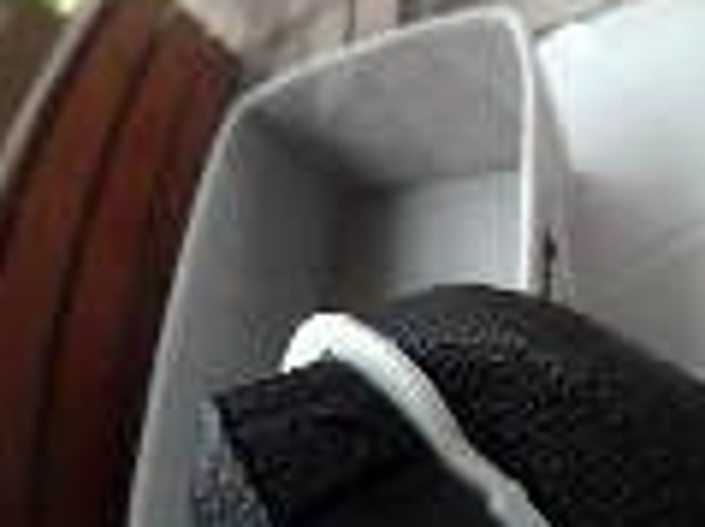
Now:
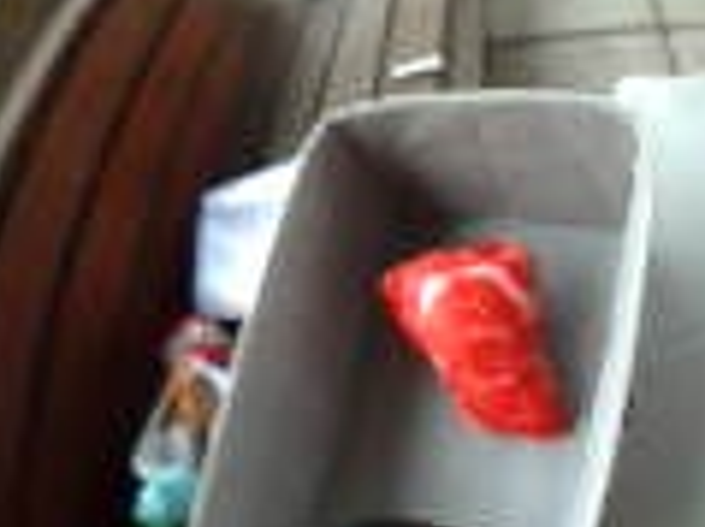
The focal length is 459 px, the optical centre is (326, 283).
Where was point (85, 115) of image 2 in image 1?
[67, 173]
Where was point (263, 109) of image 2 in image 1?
hidden
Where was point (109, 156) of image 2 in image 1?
[93, 210]
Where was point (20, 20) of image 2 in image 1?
[2, 94]
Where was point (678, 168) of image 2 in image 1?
[608, 90]
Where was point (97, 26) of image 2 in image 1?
[71, 90]
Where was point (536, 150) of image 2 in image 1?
[429, 96]
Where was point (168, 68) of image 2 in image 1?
[143, 122]
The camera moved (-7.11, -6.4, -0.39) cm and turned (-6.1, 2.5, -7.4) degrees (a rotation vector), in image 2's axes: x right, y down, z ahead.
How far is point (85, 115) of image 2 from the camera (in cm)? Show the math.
Same point in image 1: (67, 173)
Lens distortion: too large to triangulate
Estimated depth ≈ 93.3 cm
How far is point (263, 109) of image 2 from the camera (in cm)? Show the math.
Same point in image 1: hidden, so can't triangulate
Estimated depth ≈ 120.1 cm
